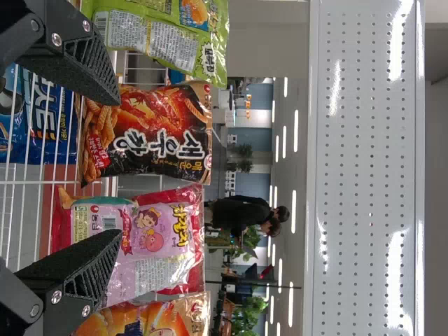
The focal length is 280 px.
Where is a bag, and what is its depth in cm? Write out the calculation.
Pixel: (157, 133)
Edges: (81, 134), (211, 132)
Apparent size = √((211 - 81)² + (134 - 132)²) = 130 px
True size ≈ 18.8 cm
Depth = focal length × true size / apparent size = 280 × 18.8 / 130 = 40.5 cm
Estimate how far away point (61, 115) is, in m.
0.415
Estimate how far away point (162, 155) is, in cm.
41.3
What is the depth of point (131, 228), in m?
0.376
